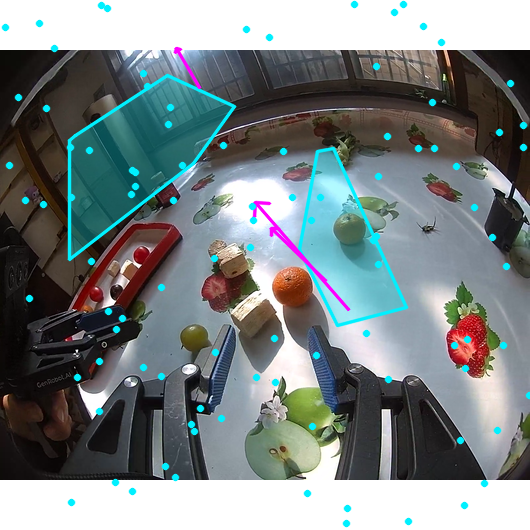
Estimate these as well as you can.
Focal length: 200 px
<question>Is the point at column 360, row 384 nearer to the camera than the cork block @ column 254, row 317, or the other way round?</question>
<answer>The nearer one is the point at column 360, row 384.</answer>
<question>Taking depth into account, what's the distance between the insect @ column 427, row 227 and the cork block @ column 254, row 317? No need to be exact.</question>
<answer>About 231 millimetres, straight-line.</answer>
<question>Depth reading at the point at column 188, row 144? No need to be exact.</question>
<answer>The depth is 1444 millimetres.</answer>
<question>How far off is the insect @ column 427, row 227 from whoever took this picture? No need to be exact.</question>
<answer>The camera is 191 millimetres from the insect @ column 427, row 227.</answer>
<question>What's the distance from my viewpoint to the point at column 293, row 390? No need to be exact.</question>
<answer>Somewhere near 144 millimetres.</answer>
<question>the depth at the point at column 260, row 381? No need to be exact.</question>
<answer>Maybe 155 millimetres.</answer>
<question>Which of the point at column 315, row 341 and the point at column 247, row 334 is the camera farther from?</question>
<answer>My answer is the point at column 247, row 334.</answer>
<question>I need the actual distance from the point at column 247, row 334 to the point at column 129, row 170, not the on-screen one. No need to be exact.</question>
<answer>Looks like 2078 millimetres.</answer>
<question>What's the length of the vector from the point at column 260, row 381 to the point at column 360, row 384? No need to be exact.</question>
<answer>About 110 millimetres, straight-line.</answer>
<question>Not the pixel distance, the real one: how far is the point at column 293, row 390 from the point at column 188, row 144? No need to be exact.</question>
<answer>About 1988 millimetres apart.</answer>
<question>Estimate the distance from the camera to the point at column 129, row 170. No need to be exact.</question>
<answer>That's 1384 millimetres.</answer>
